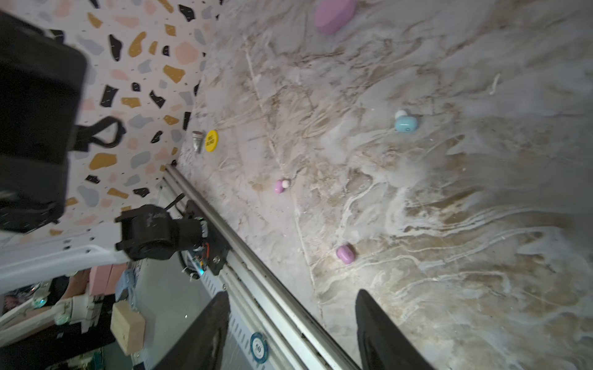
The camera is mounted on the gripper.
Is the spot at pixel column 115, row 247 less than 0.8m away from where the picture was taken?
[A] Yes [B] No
A
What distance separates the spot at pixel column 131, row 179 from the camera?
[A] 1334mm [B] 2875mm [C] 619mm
C
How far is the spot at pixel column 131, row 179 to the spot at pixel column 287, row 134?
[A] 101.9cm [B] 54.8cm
B
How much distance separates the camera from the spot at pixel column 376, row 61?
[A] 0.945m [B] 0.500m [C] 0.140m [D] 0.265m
D
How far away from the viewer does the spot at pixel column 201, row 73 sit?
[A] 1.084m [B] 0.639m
B
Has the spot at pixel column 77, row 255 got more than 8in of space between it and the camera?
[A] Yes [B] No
A
